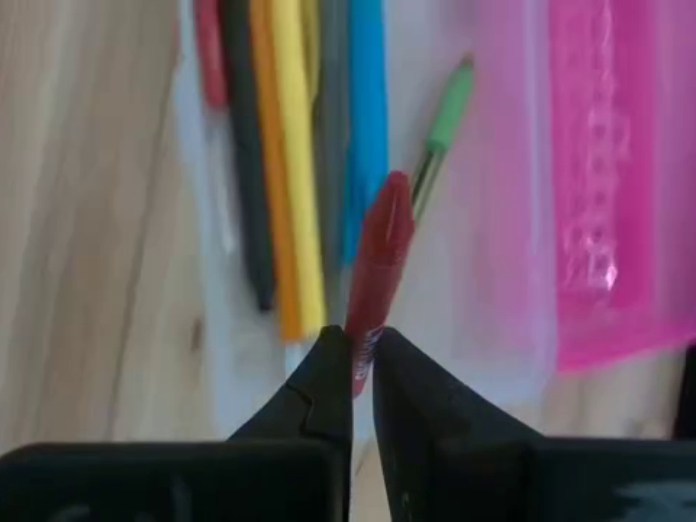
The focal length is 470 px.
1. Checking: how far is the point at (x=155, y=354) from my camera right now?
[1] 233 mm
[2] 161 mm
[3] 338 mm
[2] 161 mm
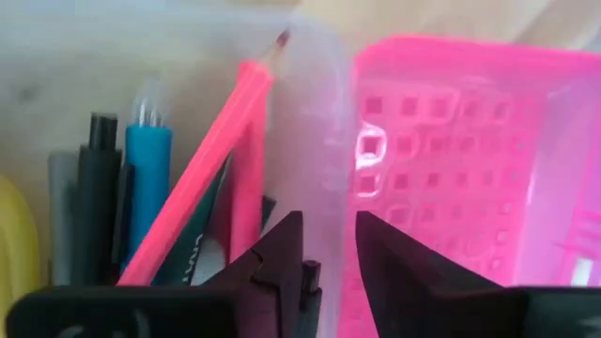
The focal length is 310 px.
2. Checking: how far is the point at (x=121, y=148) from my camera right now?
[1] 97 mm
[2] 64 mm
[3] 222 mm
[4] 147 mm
[1] 97 mm
